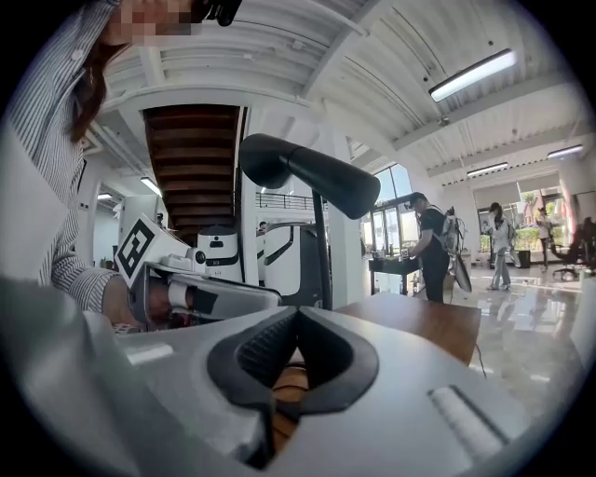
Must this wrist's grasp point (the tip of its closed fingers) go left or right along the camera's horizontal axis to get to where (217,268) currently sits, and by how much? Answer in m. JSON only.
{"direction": "left", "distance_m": 1.004}

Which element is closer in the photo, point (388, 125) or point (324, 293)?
point (324, 293)

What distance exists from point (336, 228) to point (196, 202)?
7.577 ft

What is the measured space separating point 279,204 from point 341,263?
6.409 metres

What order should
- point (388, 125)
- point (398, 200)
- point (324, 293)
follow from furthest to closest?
1. point (398, 200)
2. point (388, 125)
3. point (324, 293)

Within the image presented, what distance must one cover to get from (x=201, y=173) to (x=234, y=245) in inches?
47.89

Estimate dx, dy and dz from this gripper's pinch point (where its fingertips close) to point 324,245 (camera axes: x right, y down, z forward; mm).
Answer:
(36, -45, 53)

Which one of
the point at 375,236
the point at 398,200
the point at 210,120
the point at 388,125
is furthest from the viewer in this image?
the point at 375,236

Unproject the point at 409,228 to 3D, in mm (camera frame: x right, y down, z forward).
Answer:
(4999, -429, 5428)

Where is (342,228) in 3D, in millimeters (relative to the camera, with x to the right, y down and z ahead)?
(400, -88, 1273)

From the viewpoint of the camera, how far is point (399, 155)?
2.218 metres

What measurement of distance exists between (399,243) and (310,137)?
252.09 inches

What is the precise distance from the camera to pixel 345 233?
1.252 metres

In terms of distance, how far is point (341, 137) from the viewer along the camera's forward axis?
1371mm

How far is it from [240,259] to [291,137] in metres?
5.963

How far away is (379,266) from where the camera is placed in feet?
4.931

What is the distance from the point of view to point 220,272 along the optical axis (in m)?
1.583

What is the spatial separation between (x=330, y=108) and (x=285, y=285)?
2.214 m

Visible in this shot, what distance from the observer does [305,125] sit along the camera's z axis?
4.680 metres

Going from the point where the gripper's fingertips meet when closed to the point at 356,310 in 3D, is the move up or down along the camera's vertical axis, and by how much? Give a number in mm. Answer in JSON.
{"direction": "down", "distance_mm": 312}

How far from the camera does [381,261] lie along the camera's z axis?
148.5 cm

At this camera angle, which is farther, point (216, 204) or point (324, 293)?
point (216, 204)

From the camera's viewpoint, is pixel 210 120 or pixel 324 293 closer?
pixel 324 293

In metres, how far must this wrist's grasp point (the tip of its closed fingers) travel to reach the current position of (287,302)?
1.507

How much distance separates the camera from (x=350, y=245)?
1.260m

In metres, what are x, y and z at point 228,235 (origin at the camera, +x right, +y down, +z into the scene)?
(-0.916, -0.038, 1.708)

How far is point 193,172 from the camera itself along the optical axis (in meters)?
1.691
